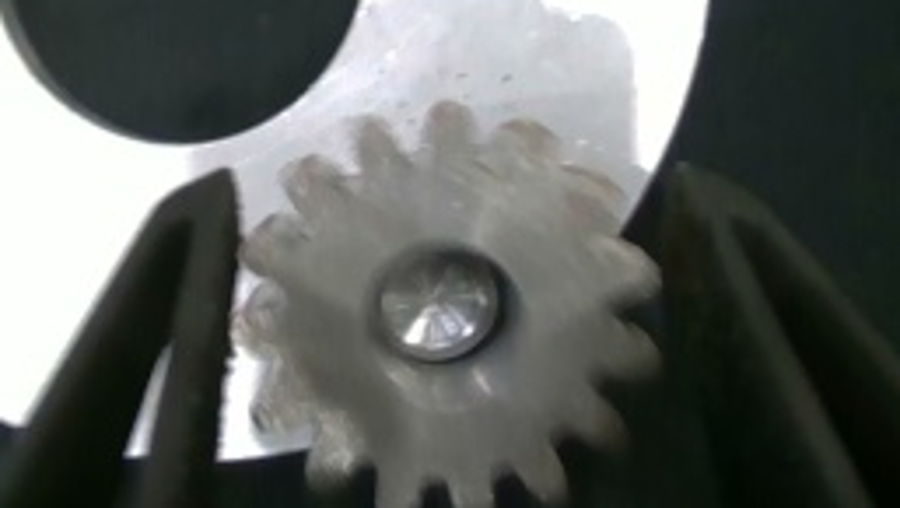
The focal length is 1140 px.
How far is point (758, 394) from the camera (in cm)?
9.3
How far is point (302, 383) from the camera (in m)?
0.112
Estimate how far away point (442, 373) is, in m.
0.111
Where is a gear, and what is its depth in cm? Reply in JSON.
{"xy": [435, 327], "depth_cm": 11.2}
